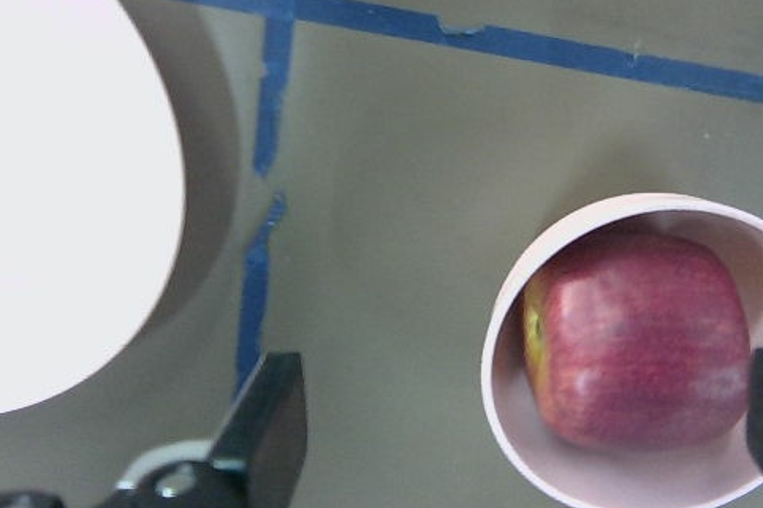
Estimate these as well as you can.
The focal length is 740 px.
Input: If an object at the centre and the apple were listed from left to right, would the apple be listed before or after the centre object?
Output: After.
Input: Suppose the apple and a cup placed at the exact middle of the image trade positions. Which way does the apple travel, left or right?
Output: Left.
